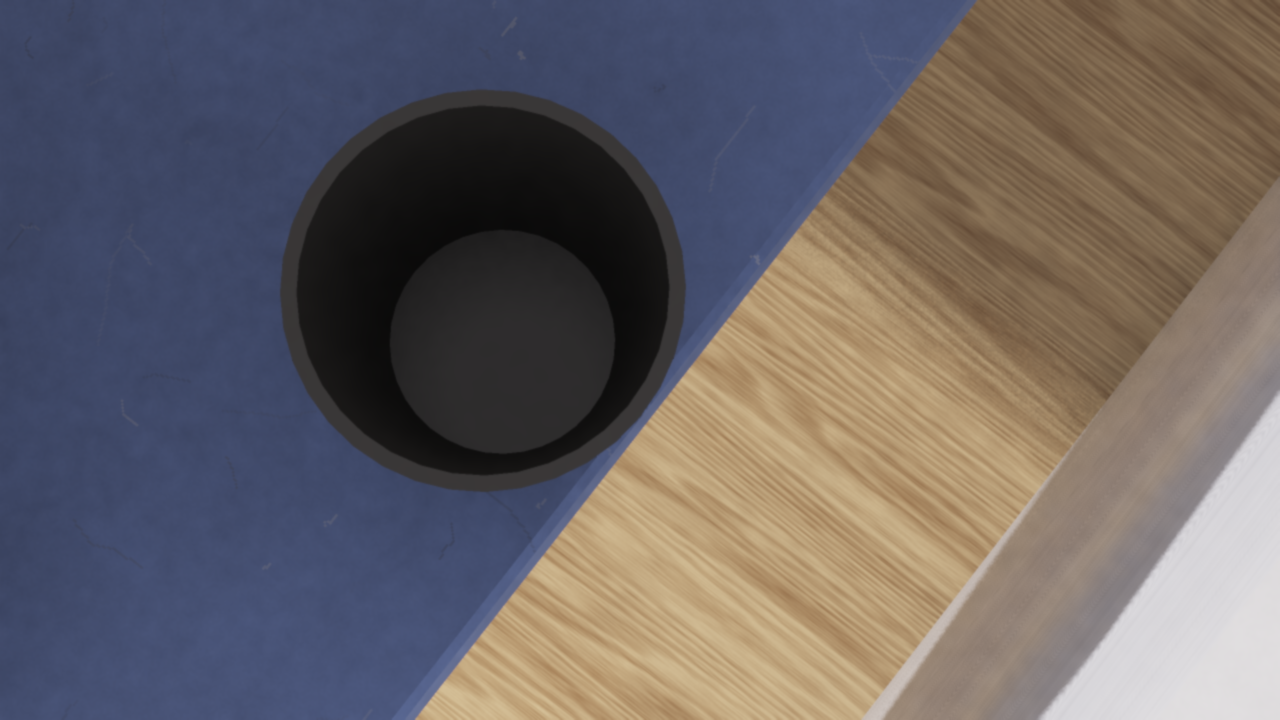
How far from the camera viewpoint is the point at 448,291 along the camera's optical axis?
0.771 meters

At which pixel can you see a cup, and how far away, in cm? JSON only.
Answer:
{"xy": [482, 290], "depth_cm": 77.1}

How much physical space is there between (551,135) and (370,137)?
0.034 metres

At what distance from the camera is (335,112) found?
0.779 metres

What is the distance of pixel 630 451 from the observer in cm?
137.6

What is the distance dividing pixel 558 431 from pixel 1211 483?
0.589ft

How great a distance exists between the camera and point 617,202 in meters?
0.712

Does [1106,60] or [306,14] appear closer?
[306,14]

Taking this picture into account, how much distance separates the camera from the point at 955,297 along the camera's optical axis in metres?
1.382

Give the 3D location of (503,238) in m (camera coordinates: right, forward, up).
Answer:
(-0.028, 0.772, 0.025)

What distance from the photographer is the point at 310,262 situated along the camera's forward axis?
698 mm

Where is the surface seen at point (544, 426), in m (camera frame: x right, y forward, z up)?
(-0.019, 0.767, -0.014)

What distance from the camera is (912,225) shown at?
1385 mm

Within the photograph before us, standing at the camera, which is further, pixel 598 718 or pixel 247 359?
pixel 598 718

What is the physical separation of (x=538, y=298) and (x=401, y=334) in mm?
29

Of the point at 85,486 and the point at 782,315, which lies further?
the point at 782,315

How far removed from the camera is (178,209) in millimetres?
777

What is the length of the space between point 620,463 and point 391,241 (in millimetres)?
636
